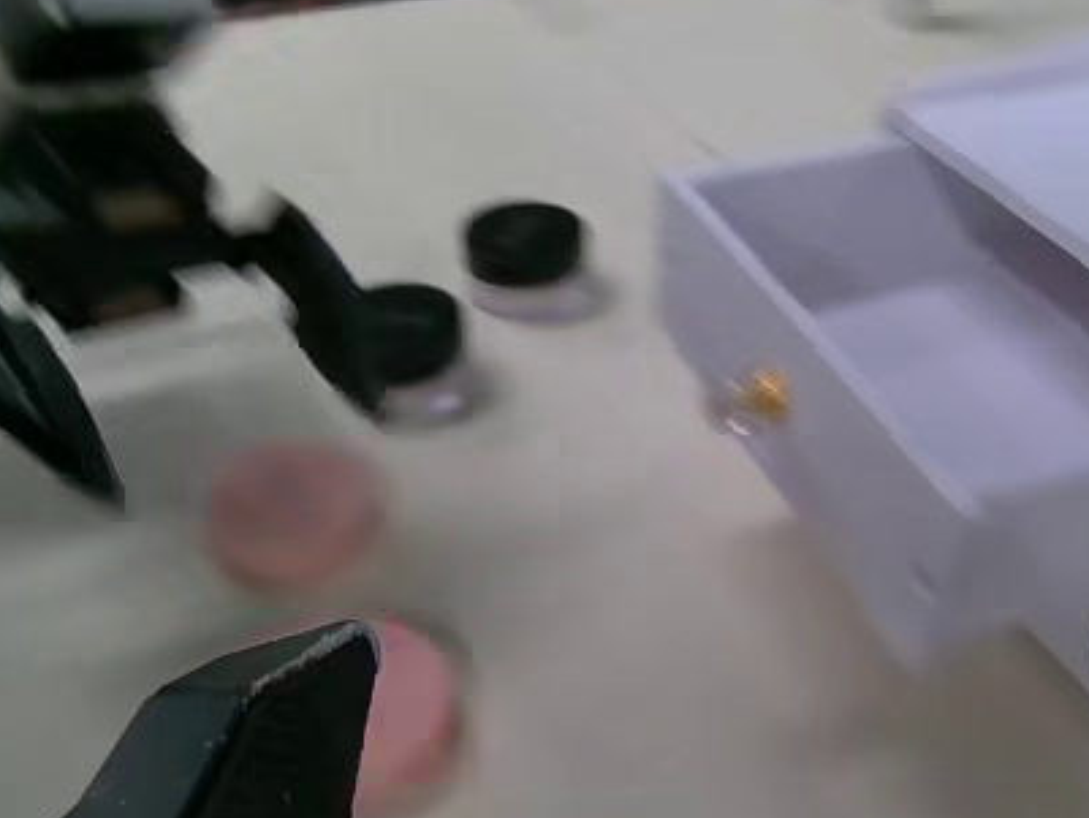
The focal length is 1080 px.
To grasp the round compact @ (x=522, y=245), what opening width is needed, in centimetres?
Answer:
4.7cm or so.
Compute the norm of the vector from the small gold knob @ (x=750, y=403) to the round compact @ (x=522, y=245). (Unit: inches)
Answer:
Around 8.3in.
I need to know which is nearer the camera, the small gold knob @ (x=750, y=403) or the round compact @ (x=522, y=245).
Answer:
The small gold knob is nearer.
